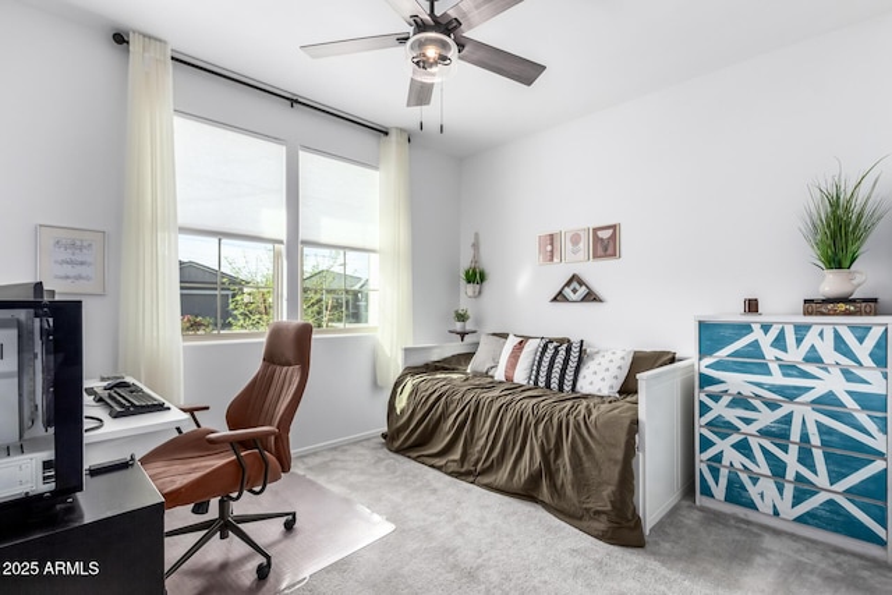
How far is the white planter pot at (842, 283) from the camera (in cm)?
226.8
